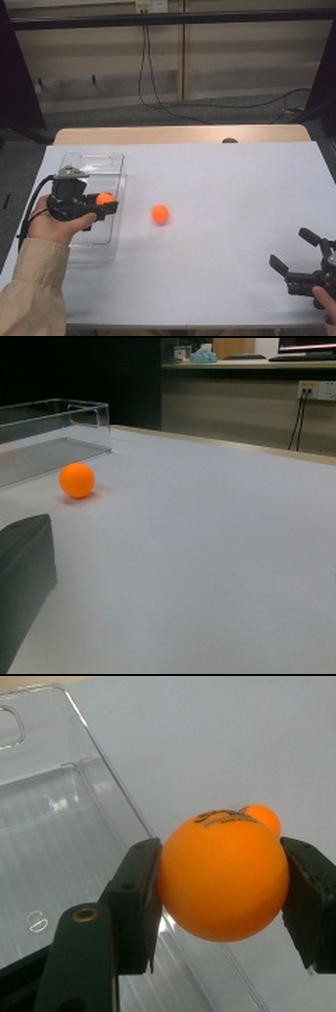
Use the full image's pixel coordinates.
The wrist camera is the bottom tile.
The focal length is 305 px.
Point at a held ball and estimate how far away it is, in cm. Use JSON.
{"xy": [223, 878], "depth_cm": 7.0}
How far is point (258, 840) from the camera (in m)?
0.074
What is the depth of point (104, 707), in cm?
31.4
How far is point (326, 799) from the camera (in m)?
0.304
